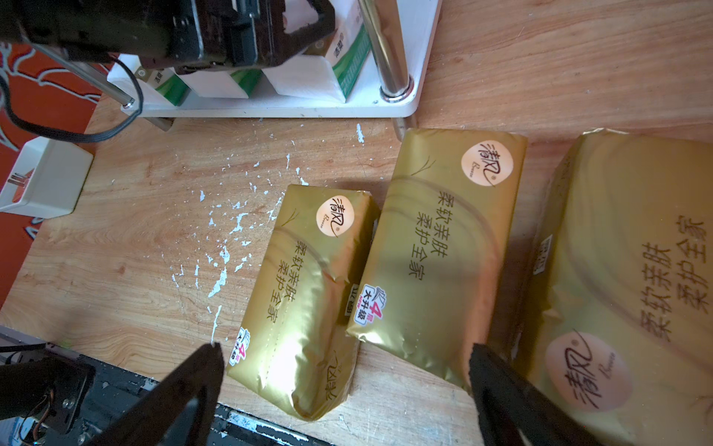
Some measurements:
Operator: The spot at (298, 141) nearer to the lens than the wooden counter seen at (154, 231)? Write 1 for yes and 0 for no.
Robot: 1
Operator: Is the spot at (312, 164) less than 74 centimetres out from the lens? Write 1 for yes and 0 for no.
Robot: 1
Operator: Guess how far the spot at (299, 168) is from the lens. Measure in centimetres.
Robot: Roughly 32.7 centimetres from the viewpoint.
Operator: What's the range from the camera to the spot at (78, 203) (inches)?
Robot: Somewhere near 20.5 inches.
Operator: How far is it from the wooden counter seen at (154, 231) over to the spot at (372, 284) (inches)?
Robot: It comes to 15.5 inches.
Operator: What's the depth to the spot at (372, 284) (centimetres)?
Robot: Approximately 17.1 centimetres.
